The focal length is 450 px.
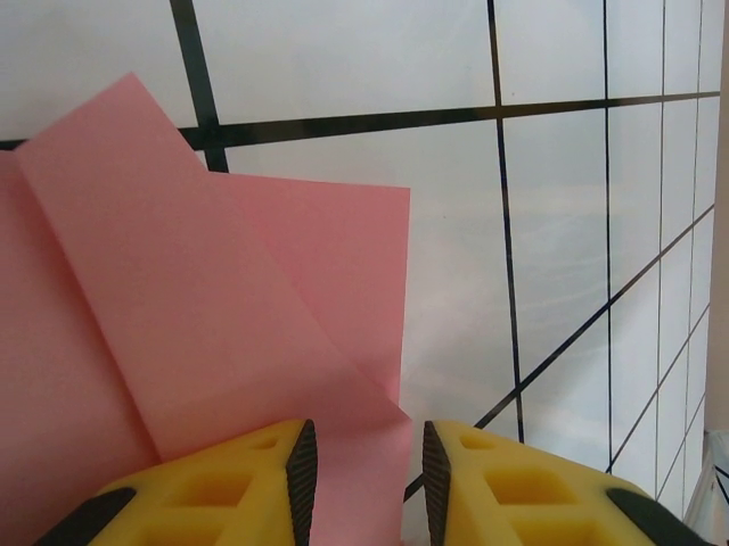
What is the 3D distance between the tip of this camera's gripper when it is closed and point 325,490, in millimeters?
20

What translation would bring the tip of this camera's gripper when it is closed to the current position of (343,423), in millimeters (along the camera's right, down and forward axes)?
(-6, 0, 9)

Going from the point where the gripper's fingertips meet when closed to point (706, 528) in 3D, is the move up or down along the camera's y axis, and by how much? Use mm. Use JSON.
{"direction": "down", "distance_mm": 278}

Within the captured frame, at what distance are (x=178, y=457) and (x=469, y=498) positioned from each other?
0.161 feet

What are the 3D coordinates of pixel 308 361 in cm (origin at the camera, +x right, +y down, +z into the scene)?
(-1.1, 1.8, 9.3)

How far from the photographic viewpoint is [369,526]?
11.5 centimetres

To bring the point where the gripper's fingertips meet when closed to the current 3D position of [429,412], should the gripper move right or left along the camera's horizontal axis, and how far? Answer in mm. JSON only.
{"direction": "right", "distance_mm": 18}

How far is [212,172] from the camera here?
0.08 metres

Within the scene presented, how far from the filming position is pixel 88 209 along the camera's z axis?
0.07 meters

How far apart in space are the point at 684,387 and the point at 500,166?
365 millimetres

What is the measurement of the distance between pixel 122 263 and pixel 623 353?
0.27 meters

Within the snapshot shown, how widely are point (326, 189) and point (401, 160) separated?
0.03 m

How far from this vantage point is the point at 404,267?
0.386 feet

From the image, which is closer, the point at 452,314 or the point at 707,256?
the point at 452,314

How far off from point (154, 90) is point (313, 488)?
0.08m

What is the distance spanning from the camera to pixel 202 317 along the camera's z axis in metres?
0.08

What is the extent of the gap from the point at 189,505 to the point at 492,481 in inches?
1.81

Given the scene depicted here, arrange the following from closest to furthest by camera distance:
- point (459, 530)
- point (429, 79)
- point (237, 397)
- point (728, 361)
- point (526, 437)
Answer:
point (459, 530), point (237, 397), point (429, 79), point (526, 437), point (728, 361)

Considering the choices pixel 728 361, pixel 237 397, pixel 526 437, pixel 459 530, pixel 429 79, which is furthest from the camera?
pixel 728 361

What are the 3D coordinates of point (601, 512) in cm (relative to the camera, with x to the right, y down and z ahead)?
(3.1, 3.0, 5.7)

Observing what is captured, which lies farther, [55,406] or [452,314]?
[452,314]

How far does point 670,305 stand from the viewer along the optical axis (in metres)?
0.33

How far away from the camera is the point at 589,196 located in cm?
20.3

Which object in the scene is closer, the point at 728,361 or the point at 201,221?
the point at 201,221

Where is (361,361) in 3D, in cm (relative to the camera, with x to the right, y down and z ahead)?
(0.0, 2.0, 10.7)

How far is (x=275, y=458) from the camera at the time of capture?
2.84 inches

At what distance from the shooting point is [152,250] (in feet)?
0.23
